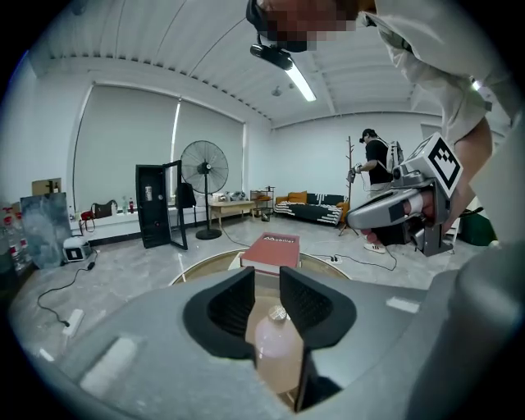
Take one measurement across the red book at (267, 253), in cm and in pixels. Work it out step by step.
Physical size ≈ 17.0 cm
Opposite edges: (247, 251), (298, 256)
Apparent size = √((298 - 247)² + (256 - 251)²) = 51 px
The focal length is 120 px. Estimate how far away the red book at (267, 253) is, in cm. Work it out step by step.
Depth = focal length · physical size / apparent size = 120 · 17.0 / 51 = 40.0 cm
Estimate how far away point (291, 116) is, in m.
3.05
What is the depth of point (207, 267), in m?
0.44
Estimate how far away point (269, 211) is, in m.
3.41
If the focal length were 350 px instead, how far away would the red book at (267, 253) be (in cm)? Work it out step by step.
Depth = focal length · physical size / apparent size = 350 · 17.0 / 51 = 116.7 cm
